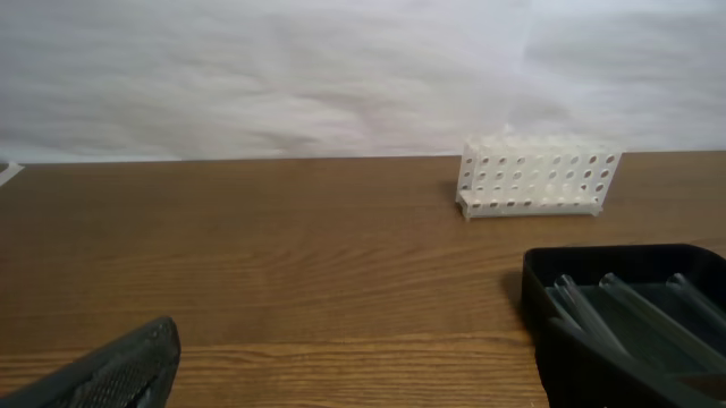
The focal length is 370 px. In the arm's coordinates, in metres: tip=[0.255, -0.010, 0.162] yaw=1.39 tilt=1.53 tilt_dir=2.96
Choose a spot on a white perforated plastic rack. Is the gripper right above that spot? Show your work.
White perforated plastic rack: pixel (542, 176)
Where the gripper would land: below the picture
Gap right in the picture ≈ 0.210 m
Gap up in the picture ≈ 0.358 m
Picture right, in the arm's axes = (cos(yaw), sin(yaw)) = (cos(1.39), sin(1.39)) = (0.180, 0.984)
Picture up, in the arm's axes = (-sin(yaw), cos(yaw)) = (-0.984, 0.180)
Move = gap right * picture right + gap up * picture up = 0.210 * (0.180, 0.984) + 0.358 * (-0.984, 0.180) = (-0.314, 0.271) m
Target = tip + move = (0.255, -0.010) + (-0.314, 0.271) = (-0.059, 0.261) m
Distance to move = sqrt((-0.314)^2 + 0.271^2) = 0.415 m
Lined up (within 0.02 m)? 0.415 >= 0.02, so no
